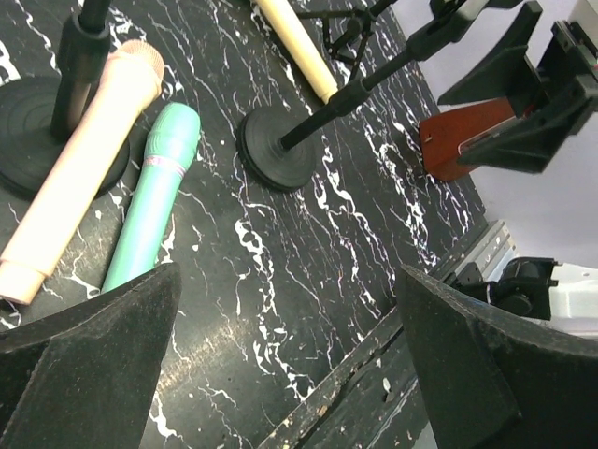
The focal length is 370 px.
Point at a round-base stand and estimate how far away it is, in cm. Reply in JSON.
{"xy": [285, 170], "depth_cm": 43.1}
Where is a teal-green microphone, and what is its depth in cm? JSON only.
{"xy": [171, 147], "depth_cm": 32.5}
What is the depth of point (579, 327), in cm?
49.0
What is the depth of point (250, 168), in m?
0.417
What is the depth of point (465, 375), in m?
0.091
